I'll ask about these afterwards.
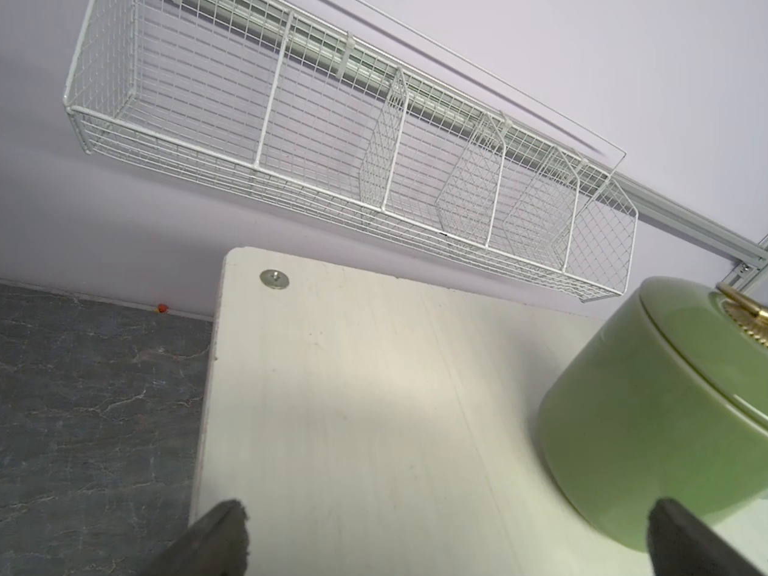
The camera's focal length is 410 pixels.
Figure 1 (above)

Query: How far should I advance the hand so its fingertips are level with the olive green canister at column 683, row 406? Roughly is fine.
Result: ~40 millimeters
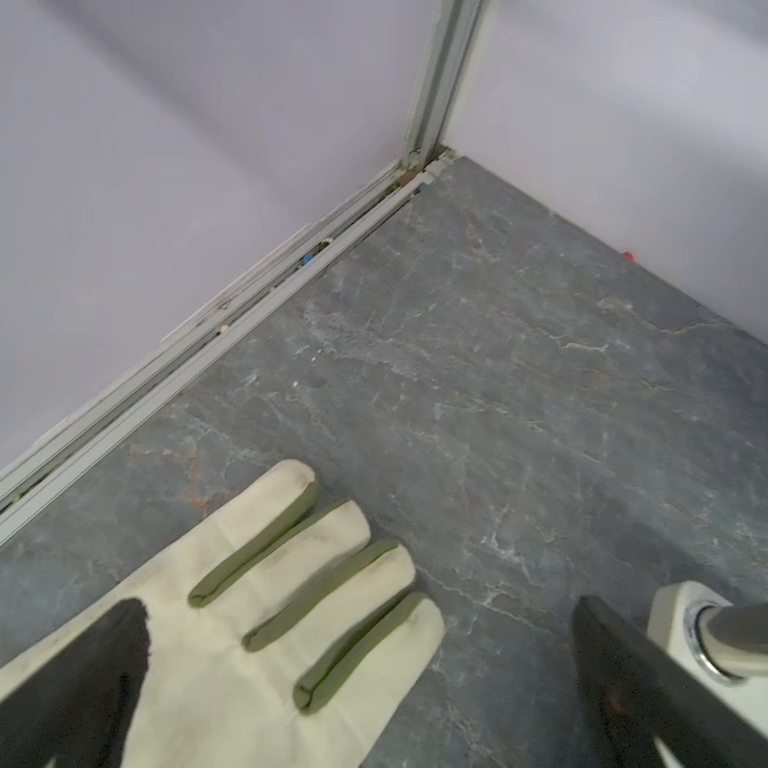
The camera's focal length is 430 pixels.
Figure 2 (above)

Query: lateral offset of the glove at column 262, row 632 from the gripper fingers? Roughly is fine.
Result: left 43 millimeters
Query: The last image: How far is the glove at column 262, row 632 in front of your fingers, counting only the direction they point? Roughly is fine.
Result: ~74 millimeters
